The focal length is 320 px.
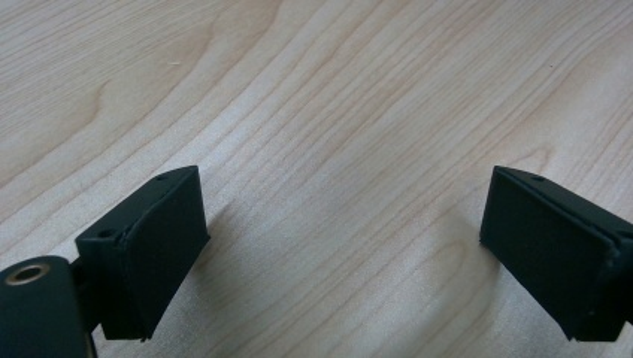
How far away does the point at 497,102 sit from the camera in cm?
12.0

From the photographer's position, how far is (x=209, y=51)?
130 millimetres

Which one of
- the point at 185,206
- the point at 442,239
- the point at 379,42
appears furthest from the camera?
the point at 379,42

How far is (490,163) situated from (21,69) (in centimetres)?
18.0

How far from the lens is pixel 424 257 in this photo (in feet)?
0.315

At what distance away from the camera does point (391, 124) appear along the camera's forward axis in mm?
115

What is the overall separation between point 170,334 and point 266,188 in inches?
1.94

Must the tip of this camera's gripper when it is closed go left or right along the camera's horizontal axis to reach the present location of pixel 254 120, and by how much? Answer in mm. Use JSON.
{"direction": "left", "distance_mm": 33}

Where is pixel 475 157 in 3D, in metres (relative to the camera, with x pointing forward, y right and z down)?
(0.110, 0.055, -0.007)

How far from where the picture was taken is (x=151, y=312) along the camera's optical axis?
64 mm

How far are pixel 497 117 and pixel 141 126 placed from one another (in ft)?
0.424

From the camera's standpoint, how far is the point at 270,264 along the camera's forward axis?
9.5 centimetres

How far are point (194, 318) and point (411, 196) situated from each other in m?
0.074

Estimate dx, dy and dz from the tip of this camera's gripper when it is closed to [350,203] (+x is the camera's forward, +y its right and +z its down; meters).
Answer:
(-0.009, 0.000, 0.001)

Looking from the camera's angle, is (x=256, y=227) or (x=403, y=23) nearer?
(x=256, y=227)

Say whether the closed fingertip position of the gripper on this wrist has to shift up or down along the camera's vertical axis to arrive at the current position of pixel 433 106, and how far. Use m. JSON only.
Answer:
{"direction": "up", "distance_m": 0.033}

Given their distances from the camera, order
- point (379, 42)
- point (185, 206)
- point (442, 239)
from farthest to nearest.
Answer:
point (379, 42) > point (442, 239) > point (185, 206)

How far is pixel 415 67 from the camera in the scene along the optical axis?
0.415ft

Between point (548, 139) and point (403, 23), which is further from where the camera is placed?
point (403, 23)

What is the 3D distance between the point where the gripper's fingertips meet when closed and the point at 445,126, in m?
0.044

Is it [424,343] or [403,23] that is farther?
[403,23]

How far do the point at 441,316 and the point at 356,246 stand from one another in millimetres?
30

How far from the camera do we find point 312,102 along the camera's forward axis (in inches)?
4.70

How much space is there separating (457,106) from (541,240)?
0.062m

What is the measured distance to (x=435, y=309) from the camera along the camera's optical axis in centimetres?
9.0

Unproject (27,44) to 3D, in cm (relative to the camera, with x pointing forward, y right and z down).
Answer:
(13.2, -11.8, -5.5)

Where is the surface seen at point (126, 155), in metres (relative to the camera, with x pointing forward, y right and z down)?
(0.110, -0.065, -0.008)
